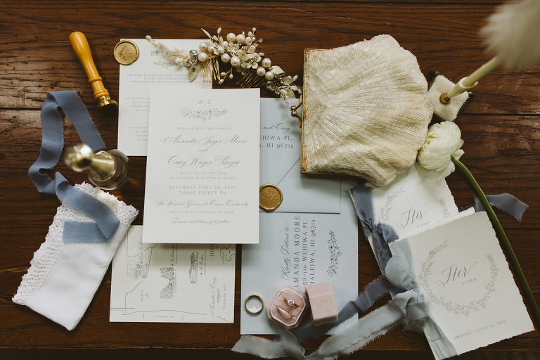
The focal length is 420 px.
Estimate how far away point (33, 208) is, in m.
0.47
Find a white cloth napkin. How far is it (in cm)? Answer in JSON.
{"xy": [70, 264], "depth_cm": 46.5}
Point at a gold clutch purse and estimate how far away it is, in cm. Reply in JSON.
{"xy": [363, 110], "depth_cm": 44.8}
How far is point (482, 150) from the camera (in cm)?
48.4
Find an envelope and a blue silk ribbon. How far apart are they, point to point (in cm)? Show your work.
Envelope: at (289, 163), depth: about 47.9 cm
Blue silk ribbon: at (60, 184), depth: about 46.5 cm
Difference in the image plane: about 25.7 cm
Depth difference = 47.9 - 46.5 = 1.4 cm
Total distance = sqrt(difference in the image plane^2 + depth difference^2) = sqrt(25.7^2 + 1.4^2) = 25.7 cm
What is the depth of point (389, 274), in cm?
45.5
